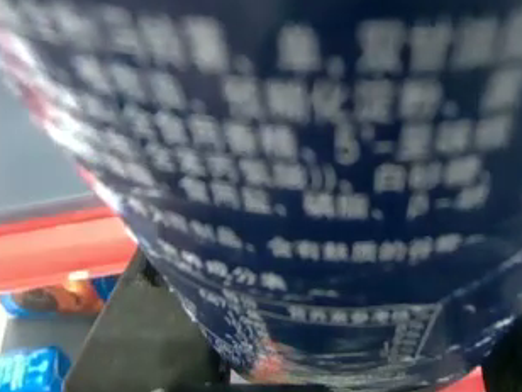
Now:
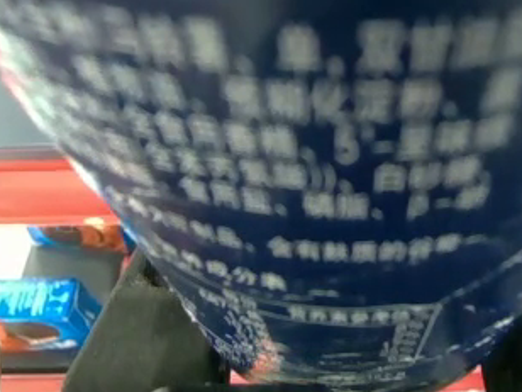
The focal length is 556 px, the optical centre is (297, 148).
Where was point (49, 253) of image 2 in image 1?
[26, 324]
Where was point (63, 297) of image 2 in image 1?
[42, 366]
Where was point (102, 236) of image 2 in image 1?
[78, 299]
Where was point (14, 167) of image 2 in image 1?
out of view
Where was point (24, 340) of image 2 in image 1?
out of view
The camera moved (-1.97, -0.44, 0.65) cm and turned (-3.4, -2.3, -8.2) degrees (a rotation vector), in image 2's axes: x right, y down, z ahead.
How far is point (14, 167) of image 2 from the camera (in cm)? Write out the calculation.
In image 1: out of view, so can't triangulate
Depth: about 29.5 cm
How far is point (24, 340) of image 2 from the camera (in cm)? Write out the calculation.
In image 1: out of view, so can't triangulate
Depth: about 60.6 cm
